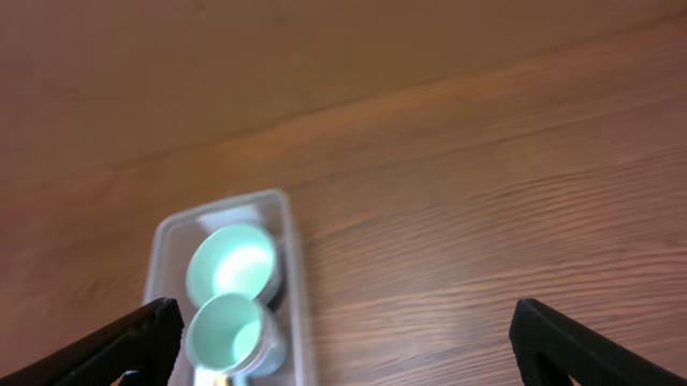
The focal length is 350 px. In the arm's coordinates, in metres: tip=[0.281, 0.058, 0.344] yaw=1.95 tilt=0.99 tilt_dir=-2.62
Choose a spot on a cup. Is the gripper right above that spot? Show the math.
Cup: at (234, 262)
Spot straight below the gripper: (407, 384)
Error right in the picture ≈ -0.232 m
Error up in the picture ≈ 0.154 m
Picture right, in the arm's axes = (cos(yaw), sin(yaw)) = (cos(1.95), sin(1.95)) = (-0.370, 0.929)
Picture up, in the arm's axes = (-sin(yaw), cos(yaw)) = (-0.929, -0.370)
Move = error right × picture right + error up × picture up = -0.232 × (-0.370, 0.929) + 0.154 × (-0.929, -0.370) = (-0.057, -0.273) m
New position = tip + move = (0.281, 0.058) + (-0.057, -0.273) = (0.224, -0.215) m
Length of the move = √((-0.057)² + (-0.273)²) = 0.279 m
Lined up (within 0.02 m)? 0.279 ≥ 0.02, so no
